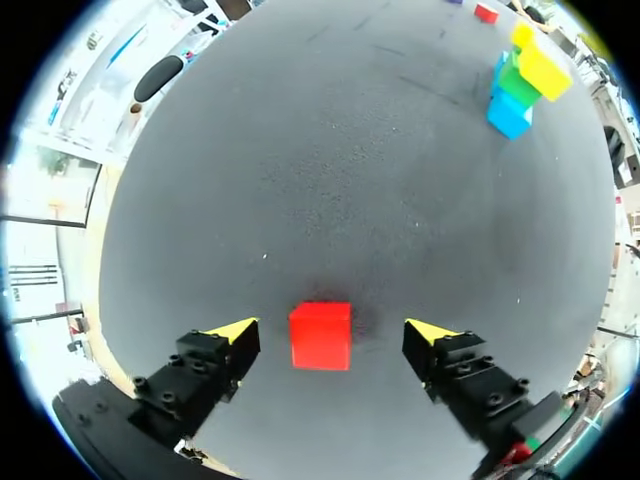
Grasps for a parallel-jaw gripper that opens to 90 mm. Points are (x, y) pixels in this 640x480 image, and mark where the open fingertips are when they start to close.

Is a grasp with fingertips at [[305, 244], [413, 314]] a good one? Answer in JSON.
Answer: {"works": false, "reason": "misses"}

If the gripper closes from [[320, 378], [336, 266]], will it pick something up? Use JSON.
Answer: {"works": true}

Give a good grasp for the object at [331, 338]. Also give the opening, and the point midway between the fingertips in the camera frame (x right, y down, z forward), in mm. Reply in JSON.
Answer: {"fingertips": [[284, 325], [369, 328]], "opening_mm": 52, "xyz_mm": [-3, 50, 120]}

